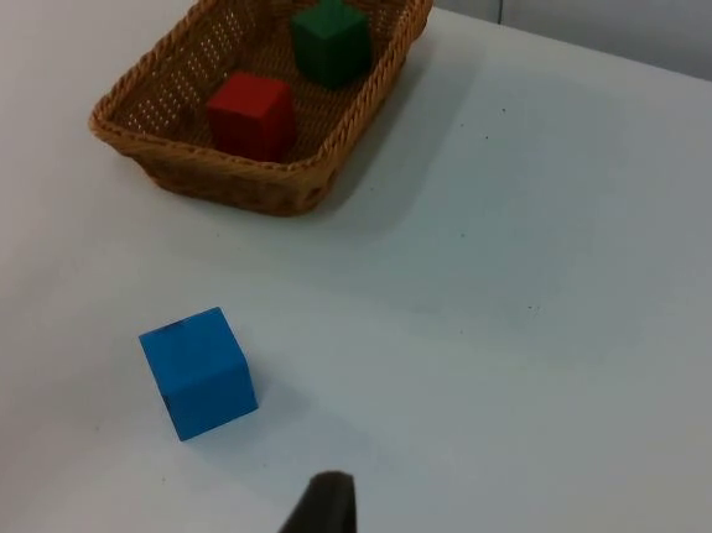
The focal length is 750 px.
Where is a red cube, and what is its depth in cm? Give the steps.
Position in the image: (249, 111)
Opposite edges: (208, 117), (294, 117)
Size in pixels = 294 - 208 = 86 px
Real size ≈ 6.7 cm
Distance = focal length · real size / size in pixels = 750 · 6.7 / 86 = 58.4 cm
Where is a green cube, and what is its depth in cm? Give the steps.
Position in the image: (332, 46)
Opposite edges: (293, 49), (369, 39)
Size in pixels = √((369 - 293)² + (49 - 39)²) = 77 px
Real size ≈ 6.8 cm
Distance = focal length · real size / size in pixels = 750 · 6.8 / 77 = 66.2 cm
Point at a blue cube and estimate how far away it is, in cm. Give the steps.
Position in the image: (195, 355)
Opposite edges: (180, 320), (221, 423)
Size in pixels = √((221 - 180)² + (423 - 320)²) = 111 px
Real size ≈ 6.6 cm
Distance = focal length · real size / size in pixels = 750 · 6.6 / 111 = 44.6 cm
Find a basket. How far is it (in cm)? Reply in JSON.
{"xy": [150, 116], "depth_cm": 61.0}
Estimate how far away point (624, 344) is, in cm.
49.6
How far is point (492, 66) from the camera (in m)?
0.717
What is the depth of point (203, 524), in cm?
41.9
